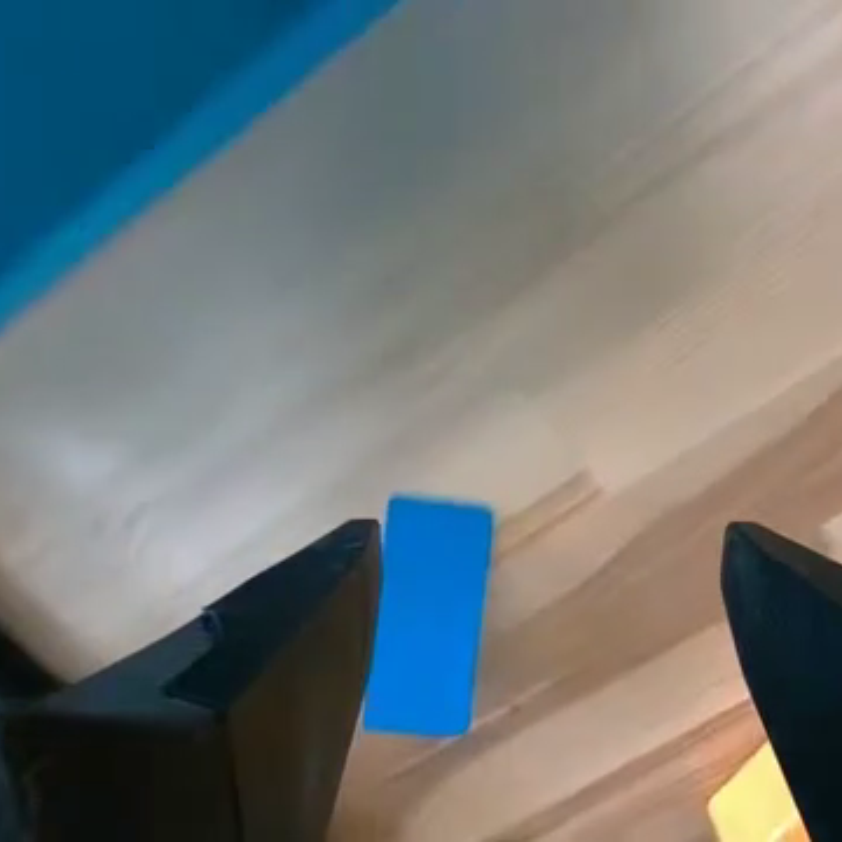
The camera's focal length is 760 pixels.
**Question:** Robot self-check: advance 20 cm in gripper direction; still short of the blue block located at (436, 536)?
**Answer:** no

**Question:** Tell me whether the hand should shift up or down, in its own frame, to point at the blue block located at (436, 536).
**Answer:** down

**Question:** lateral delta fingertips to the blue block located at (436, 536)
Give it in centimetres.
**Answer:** left: 2.7

